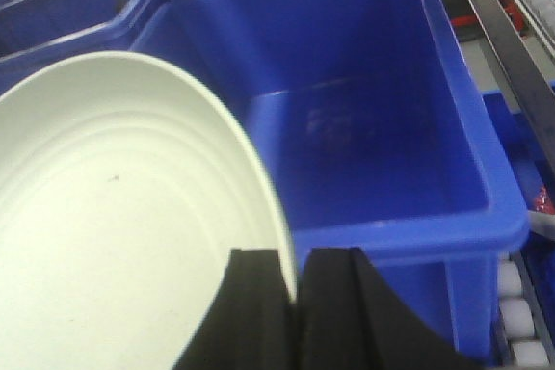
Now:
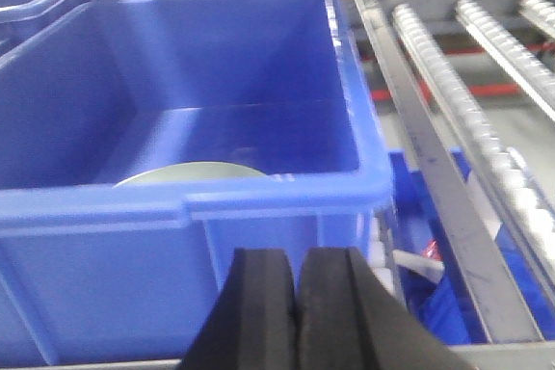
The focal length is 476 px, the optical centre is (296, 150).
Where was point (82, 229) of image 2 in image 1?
hidden
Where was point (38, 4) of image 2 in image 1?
[124, 17]
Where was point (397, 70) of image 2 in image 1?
[495, 18]
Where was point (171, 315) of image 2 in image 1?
hidden
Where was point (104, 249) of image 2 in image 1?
hidden
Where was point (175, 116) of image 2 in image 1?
[265, 102]
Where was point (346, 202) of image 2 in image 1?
[478, 247]
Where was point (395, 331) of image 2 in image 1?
on the gripper
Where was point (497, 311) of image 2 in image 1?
out of view
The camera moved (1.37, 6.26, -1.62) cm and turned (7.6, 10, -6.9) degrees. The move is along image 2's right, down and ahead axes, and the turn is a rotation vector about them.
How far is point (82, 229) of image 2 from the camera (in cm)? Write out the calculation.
Match in image 1: hidden, so can't triangulate
Depth ≈ 26.8 cm
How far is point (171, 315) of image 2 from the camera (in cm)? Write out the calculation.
Match in image 1: hidden, so can't triangulate
Depth ≈ 32.8 cm
